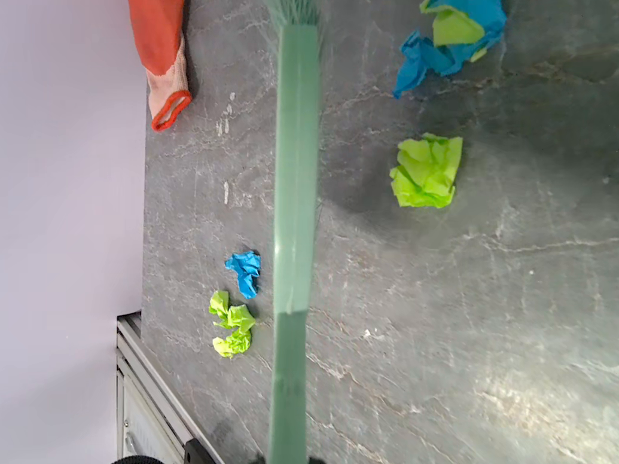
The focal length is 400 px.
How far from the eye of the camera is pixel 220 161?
328 millimetres

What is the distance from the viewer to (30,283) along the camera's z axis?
46.5 cm

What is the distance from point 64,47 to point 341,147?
0.361 metres

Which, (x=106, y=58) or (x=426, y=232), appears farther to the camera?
(x=106, y=58)

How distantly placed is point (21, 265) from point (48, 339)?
0.105m

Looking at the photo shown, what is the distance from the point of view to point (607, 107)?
149mm

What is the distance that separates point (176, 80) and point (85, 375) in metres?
0.428

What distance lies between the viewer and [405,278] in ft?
0.692

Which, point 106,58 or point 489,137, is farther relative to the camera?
point 106,58

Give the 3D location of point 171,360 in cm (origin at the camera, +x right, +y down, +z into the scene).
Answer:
(-15.6, 13.6, 43.7)

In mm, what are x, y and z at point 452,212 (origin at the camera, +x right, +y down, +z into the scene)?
(65, -8, 191)

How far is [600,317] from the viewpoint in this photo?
0.503ft

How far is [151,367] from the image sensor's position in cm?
48.0

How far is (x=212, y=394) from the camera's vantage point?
373 mm

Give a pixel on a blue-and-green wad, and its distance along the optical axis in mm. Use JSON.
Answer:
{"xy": [454, 14], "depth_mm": 171}

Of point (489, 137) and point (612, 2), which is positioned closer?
point (612, 2)

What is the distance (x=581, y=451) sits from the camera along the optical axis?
0.524 feet

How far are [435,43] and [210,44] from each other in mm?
207
